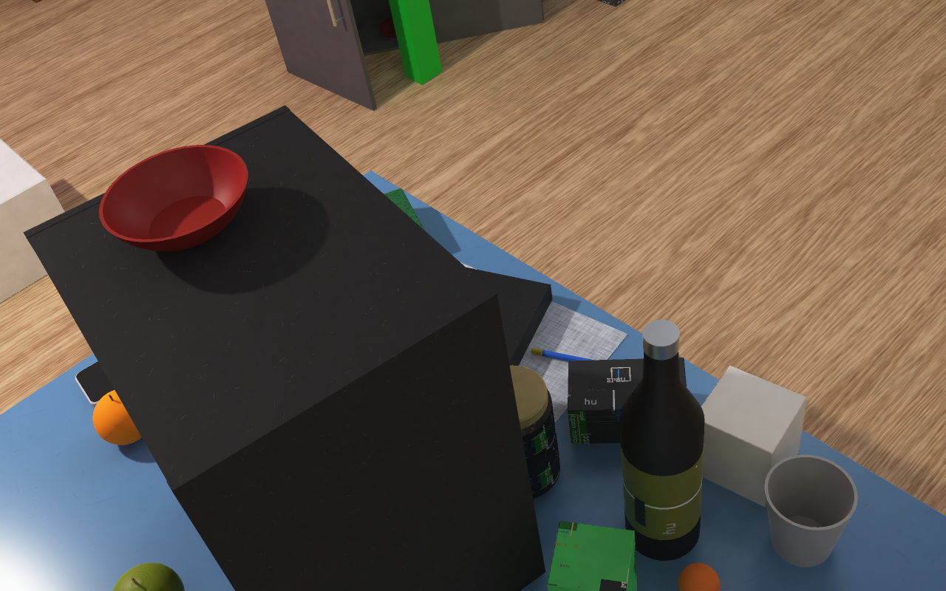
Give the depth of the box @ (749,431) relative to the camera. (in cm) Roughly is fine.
97 cm
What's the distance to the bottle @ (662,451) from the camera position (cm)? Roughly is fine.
86 cm
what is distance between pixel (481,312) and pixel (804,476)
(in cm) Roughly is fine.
44 cm
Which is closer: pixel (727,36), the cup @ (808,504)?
The cup @ (808,504)
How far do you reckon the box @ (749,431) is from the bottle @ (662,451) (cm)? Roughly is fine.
15 cm
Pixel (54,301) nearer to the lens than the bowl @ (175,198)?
No
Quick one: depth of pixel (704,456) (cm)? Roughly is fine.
102 cm
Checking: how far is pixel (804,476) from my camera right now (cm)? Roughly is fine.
96 cm
